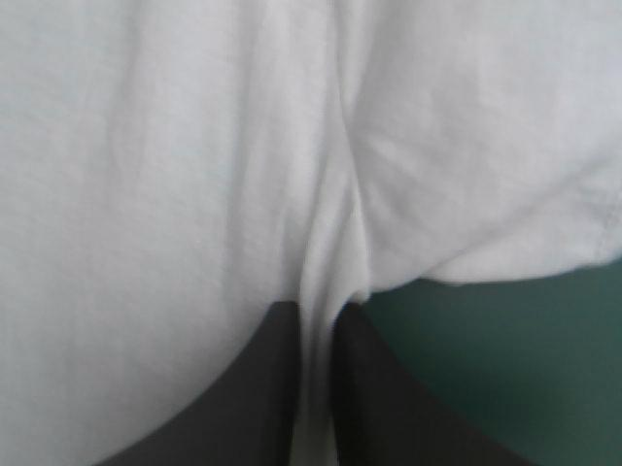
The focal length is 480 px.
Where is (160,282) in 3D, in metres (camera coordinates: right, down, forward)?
(-0.040, 0.019, 0.131)

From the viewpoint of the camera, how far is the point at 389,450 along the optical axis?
0.204ft

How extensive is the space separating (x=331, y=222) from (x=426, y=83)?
44mm

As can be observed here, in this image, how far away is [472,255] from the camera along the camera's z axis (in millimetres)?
125

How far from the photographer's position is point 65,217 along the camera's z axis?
0.134 metres

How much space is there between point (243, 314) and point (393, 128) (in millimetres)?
63

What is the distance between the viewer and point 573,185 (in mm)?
124

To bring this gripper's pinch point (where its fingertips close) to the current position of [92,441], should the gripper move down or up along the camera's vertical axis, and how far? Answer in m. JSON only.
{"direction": "down", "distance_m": 0.030}

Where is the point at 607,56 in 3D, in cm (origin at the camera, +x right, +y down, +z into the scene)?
(7.7, -4.0, 12.6)

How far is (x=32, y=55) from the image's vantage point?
0.140 metres

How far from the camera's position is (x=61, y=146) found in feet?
0.446

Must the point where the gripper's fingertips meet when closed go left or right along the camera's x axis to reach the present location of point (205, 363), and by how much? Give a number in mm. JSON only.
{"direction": "left", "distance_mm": 29}

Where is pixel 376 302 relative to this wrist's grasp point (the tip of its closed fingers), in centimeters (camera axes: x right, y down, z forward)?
(1.7, -0.7, 0.8)

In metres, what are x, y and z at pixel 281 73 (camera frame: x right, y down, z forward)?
(-0.008, -0.038, 0.132)

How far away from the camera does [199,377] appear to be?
12.9cm

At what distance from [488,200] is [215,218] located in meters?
0.072

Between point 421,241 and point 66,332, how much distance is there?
9.9cm

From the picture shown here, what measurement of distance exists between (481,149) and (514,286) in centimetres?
3.8

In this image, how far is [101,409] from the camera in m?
0.130

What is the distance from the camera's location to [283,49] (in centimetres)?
13.3

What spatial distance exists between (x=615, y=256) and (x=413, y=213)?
0.180 feet

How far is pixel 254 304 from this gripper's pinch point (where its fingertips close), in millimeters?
19
